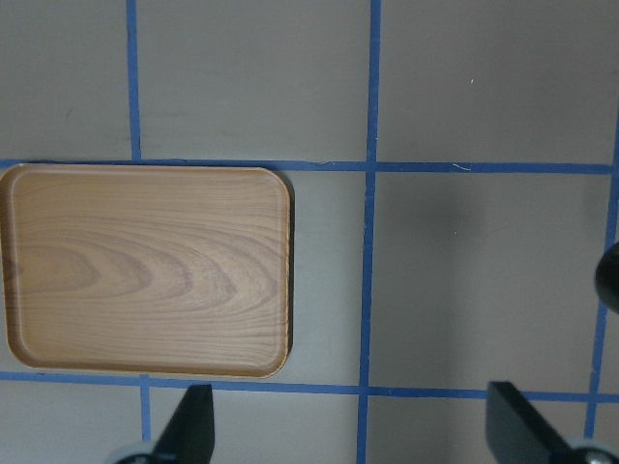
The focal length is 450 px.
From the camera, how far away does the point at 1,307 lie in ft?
1.619

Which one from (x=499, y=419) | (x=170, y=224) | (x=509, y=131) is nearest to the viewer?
(x=499, y=419)

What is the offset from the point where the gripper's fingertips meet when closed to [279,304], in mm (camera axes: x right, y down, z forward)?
(-48, 18, 317)

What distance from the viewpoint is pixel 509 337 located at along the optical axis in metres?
0.471

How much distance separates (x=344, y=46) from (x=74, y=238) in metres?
0.347

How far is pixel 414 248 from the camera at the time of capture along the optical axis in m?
0.465

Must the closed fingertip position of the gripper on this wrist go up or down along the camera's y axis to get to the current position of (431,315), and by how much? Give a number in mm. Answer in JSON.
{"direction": "down", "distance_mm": 28}

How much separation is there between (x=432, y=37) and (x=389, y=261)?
227 millimetres

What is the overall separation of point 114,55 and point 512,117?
406 mm

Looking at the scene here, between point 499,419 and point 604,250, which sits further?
point 604,250

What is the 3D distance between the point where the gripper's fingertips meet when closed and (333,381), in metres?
0.343

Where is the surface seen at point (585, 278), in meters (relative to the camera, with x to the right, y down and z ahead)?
(0.280, 0.046, 0.459)

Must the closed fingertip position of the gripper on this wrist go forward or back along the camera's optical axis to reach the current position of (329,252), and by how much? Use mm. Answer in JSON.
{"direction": "forward", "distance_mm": 310}

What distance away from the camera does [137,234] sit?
47.8cm

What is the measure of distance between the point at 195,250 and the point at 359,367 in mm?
216

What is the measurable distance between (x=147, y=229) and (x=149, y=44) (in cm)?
18.9

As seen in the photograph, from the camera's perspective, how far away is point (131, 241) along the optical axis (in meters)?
0.479

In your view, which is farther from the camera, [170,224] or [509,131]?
[170,224]

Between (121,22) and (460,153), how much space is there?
1.206 ft

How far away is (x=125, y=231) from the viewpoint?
1.570 ft

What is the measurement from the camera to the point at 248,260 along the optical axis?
475mm

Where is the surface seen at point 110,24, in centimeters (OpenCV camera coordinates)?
(-20.5, -21.3, 45.4)

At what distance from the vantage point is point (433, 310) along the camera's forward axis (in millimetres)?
472

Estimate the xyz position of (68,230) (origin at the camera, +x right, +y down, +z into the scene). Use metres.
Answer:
(-0.262, -0.004, 0.481)

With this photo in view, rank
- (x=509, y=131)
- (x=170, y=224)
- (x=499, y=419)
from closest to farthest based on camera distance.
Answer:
(x=499, y=419)
(x=509, y=131)
(x=170, y=224)

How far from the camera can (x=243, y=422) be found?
0.499 meters

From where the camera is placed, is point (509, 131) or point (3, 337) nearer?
point (509, 131)
